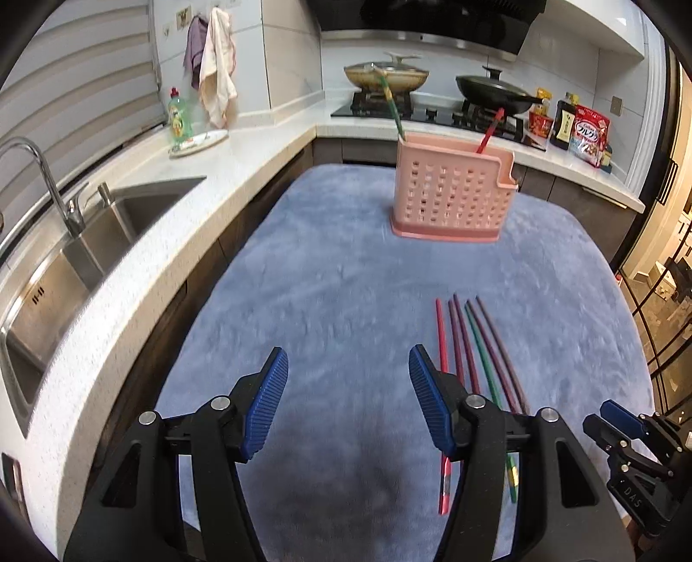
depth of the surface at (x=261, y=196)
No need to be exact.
19in
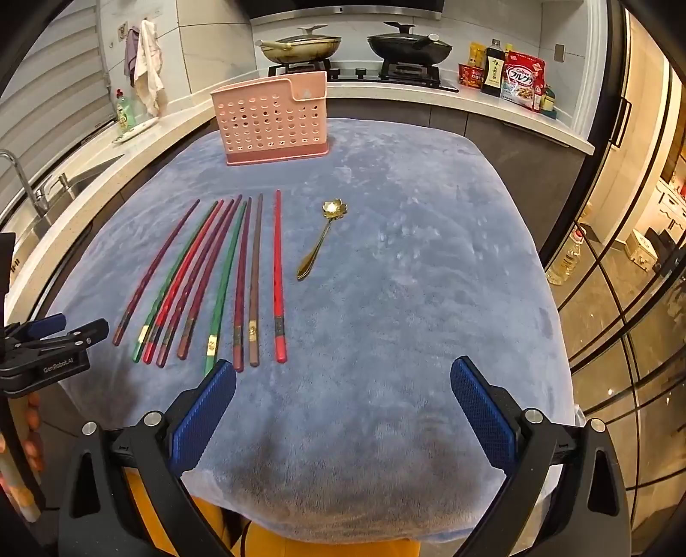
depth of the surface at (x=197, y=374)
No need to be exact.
7in
